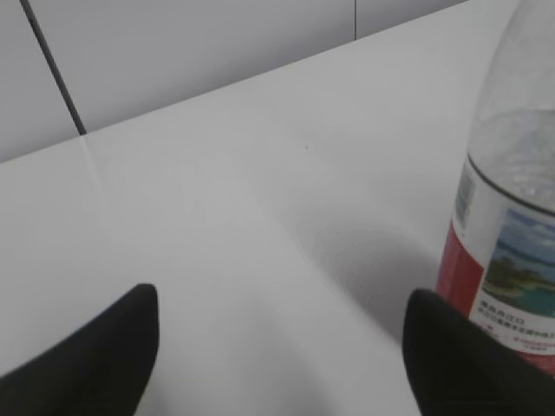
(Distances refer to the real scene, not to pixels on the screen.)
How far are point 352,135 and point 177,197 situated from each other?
0.542 feet

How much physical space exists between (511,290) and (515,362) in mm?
76

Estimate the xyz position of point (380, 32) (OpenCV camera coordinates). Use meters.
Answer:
(0.139, -0.219, 0.582)

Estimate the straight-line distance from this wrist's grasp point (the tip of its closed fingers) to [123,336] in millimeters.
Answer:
45

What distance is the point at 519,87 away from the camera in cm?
12.8

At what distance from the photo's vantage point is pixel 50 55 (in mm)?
410

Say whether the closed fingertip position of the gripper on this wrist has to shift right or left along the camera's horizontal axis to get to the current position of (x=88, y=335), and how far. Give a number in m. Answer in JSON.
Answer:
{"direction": "left", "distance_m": 0.041}

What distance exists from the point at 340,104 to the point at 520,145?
0.318m

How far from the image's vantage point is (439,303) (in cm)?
10.6

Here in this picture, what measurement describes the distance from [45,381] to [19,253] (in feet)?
0.930

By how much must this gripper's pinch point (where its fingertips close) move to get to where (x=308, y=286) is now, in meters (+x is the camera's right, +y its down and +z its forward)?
(0.016, 0.021, 0.142)

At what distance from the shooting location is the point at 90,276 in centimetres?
28.8

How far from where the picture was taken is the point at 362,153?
36.5 centimetres

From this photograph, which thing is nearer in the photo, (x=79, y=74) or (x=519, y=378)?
(x=519, y=378)

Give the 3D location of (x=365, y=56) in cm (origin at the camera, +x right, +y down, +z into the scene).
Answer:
(10.8, -16.8, 52.4)

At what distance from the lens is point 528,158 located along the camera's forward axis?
0.127m

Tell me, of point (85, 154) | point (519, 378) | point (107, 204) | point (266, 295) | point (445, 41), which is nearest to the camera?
point (519, 378)

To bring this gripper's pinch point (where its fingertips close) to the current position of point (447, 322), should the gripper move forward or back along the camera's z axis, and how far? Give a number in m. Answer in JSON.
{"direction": "back", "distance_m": 0.023}

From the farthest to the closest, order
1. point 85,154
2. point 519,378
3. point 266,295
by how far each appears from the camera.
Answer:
1. point 85,154
2. point 266,295
3. point 519,378

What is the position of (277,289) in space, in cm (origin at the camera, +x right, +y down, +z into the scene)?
(0.0, 5.9, 26.3)

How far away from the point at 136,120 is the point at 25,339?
0.265 m

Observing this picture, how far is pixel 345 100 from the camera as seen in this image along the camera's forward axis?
1.447 feet

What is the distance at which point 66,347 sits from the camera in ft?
0.276

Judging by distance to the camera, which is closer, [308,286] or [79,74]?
[308,286]

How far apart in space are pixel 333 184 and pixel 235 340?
149mm

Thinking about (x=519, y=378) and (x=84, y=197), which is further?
(x=84, y=197)

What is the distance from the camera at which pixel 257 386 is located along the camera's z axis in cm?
21.6
